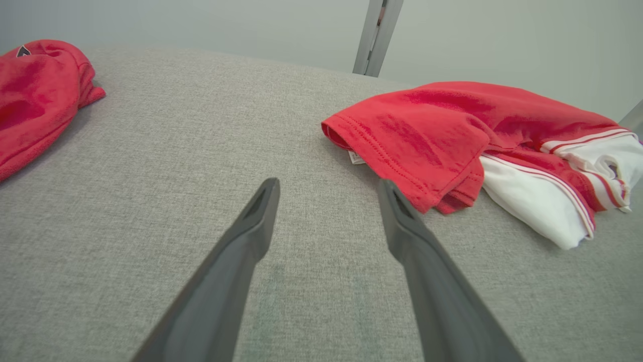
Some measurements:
camera depth of the spot at (298,198) (inches): 7.0
depth reading for the spot at (152,245) (inches): 5.5
estimated depth of the spot at (242,242) (inches): 2.9
nearer of the spot at (244,273) and the spot at (193,36): spot at (244,273)
range to the spot at (529,188) (inches): 7.4
distance from the spot at (242,242) to the spot at (152,245) (inches): 4.0
distance from camera to the spot at (438,126) (inches): 7.2
point-to-point distance the spot at (529,188)–the spot at (438,126) (inches): 3.6
